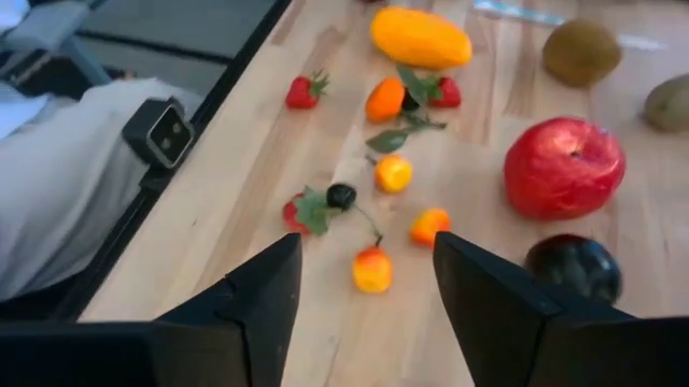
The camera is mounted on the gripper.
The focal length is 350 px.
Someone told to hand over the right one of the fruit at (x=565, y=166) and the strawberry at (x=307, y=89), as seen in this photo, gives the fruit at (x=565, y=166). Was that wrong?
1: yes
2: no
2
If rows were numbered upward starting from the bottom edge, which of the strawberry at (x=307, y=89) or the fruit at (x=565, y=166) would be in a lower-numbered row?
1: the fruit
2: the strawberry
1
